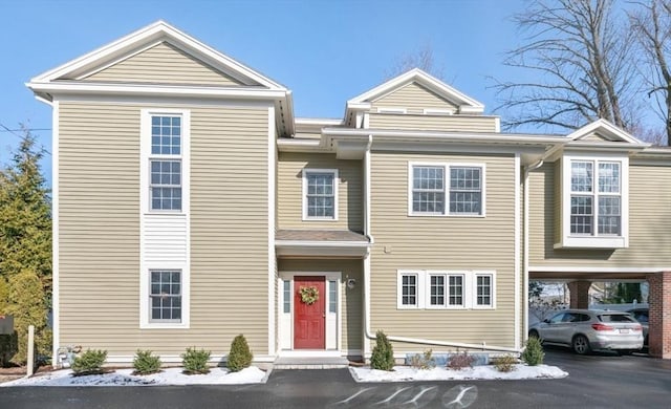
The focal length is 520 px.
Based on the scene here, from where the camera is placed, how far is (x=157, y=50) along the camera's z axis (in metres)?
12.2

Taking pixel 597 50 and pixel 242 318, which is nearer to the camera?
pixel 242 318

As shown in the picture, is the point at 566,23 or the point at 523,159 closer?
the point at 523,159

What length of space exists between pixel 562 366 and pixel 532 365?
1.79 meters

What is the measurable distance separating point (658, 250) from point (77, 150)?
50.9 feet

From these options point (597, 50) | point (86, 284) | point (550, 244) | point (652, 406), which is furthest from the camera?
point (597, 50)

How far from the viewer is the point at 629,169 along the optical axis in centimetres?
1471

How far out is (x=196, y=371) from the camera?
1100cm

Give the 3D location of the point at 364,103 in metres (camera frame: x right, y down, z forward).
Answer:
(0.85, -2.98, 15.27)

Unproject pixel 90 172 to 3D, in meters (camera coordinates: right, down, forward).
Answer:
(-5.56, -0.73, 11.75)

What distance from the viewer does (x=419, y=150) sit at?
13109 millimetres

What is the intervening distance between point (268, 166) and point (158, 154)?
100.0 inches

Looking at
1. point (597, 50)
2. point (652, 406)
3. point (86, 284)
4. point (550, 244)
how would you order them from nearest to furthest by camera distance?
point (652, 406)
point (86, 284)
point (550, 244)
point (597, 50)

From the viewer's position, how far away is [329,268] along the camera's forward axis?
539 inches

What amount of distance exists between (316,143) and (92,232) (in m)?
5.76

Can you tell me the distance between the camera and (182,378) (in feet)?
35.1

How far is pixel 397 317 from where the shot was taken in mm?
12844

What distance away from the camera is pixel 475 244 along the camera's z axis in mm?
13133

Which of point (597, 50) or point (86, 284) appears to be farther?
point (597, 50)

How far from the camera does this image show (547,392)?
10.0 m

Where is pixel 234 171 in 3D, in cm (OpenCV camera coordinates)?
(-236, -77, 1208)

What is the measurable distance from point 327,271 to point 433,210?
319 centimetres

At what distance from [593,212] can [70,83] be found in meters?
13.4
